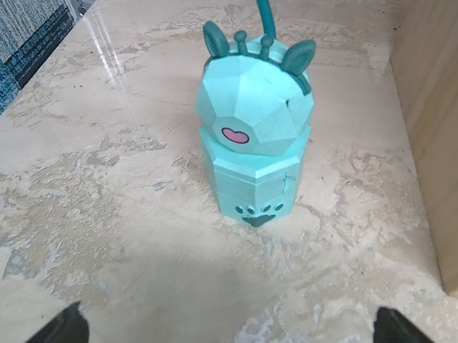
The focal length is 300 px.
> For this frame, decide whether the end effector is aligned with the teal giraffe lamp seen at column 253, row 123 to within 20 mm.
No
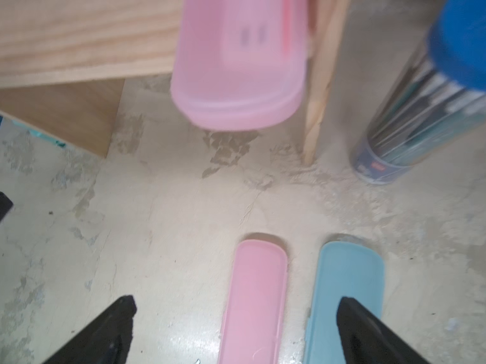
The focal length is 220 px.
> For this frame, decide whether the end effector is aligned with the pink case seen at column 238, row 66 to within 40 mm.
No
